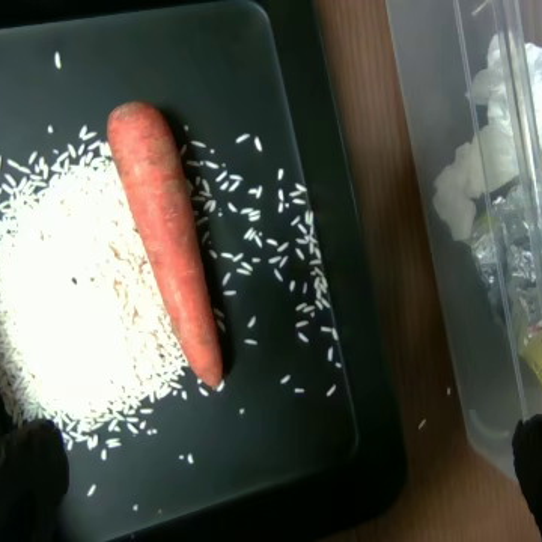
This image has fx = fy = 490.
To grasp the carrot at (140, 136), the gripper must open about 2.3 cm.
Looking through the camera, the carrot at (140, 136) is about 21.5 cm away.
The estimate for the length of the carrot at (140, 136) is 13.7 cm.
